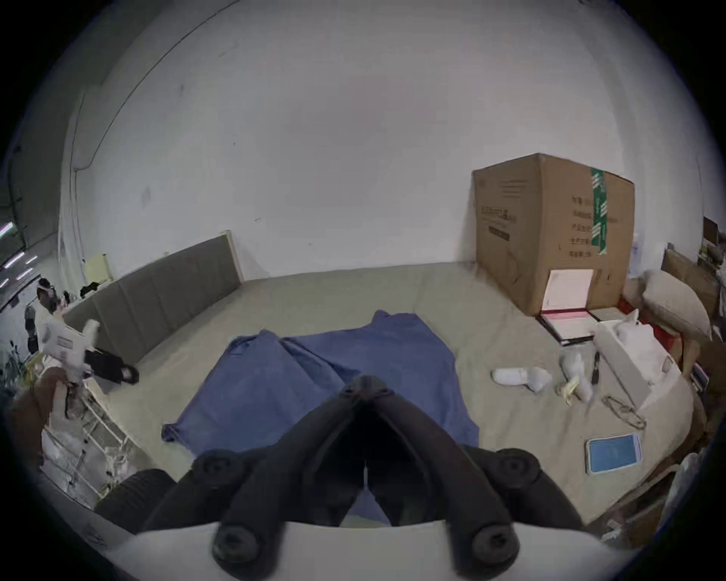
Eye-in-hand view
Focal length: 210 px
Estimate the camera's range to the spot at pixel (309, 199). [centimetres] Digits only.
110.0
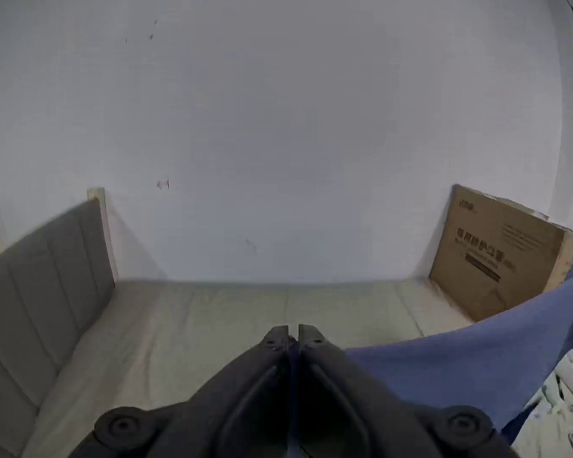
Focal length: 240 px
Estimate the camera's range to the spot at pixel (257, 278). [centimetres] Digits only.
98.1
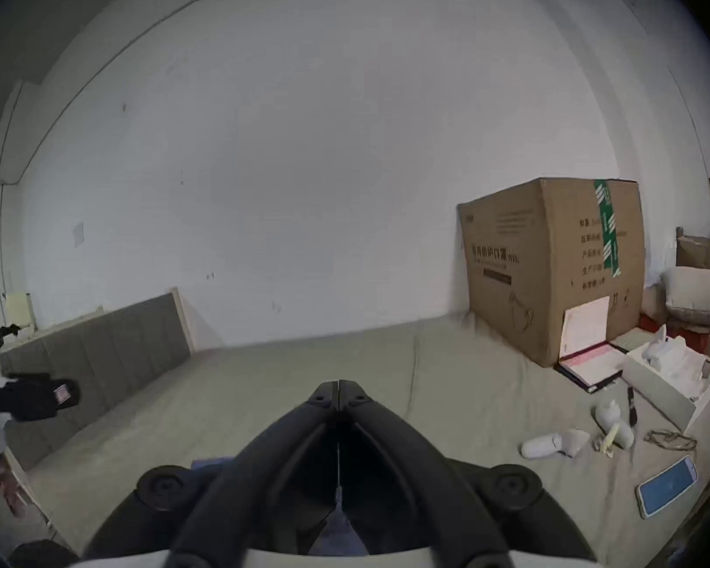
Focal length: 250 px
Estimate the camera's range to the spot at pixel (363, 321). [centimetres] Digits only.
115.7
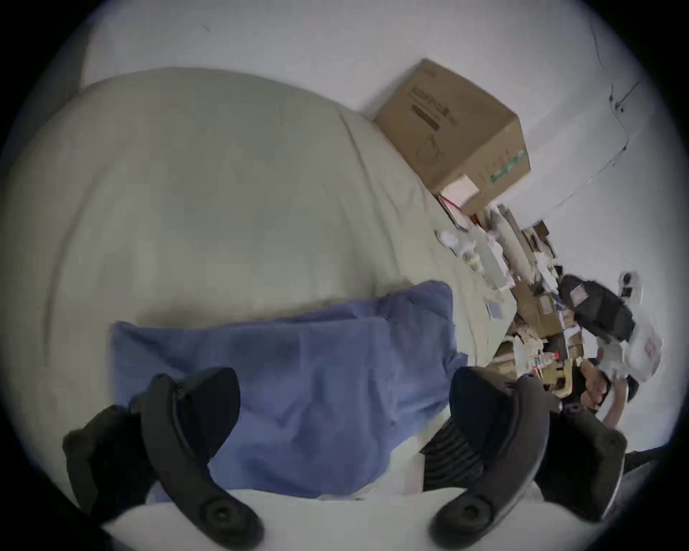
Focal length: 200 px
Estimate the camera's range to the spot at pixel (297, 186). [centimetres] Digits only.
30.3
